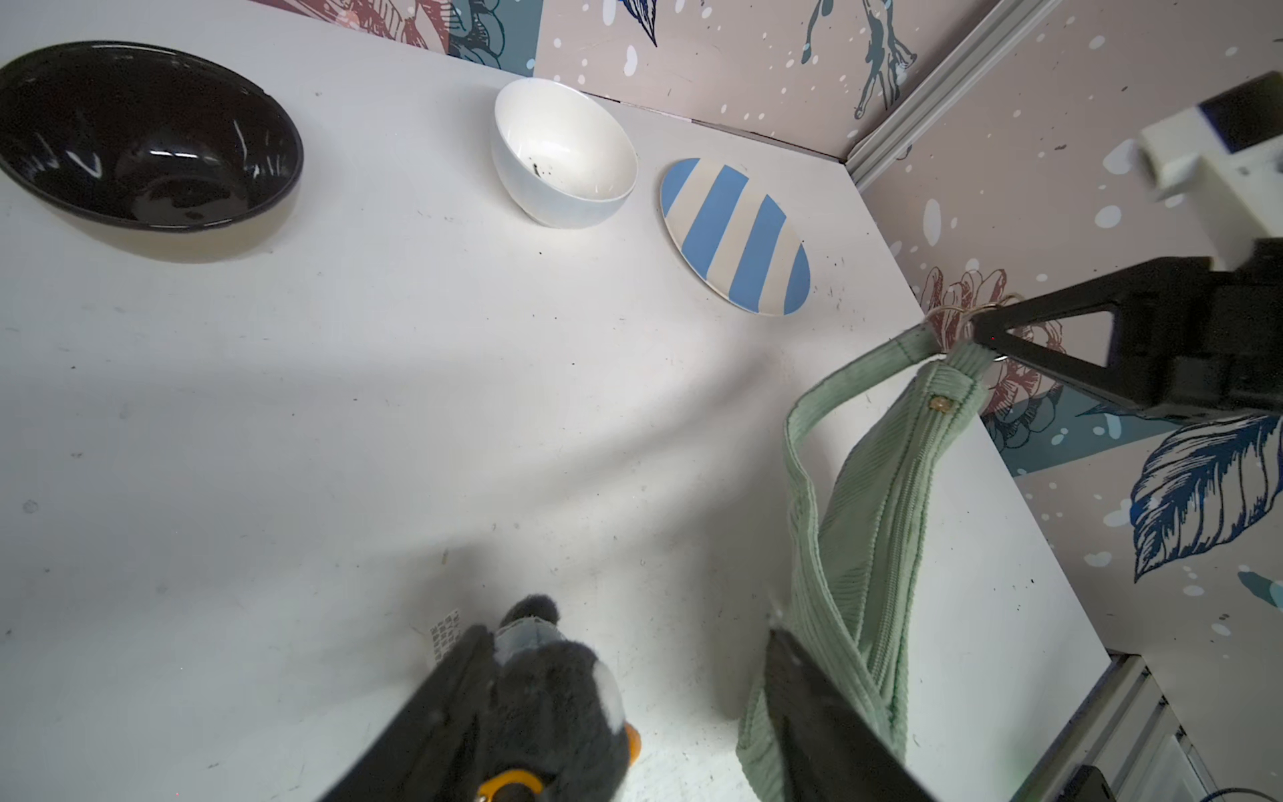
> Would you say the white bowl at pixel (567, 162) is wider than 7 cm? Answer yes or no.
yes
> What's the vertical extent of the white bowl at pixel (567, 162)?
about 6.4 cm
